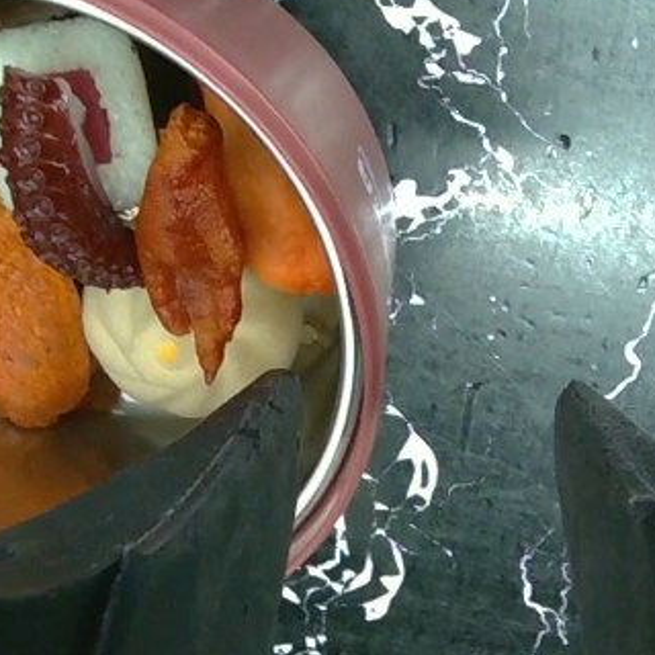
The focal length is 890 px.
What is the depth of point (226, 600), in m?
0.096
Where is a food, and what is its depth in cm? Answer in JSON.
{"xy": [99, 250], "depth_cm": 19.0}
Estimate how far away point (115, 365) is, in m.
0.228
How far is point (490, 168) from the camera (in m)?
0.244
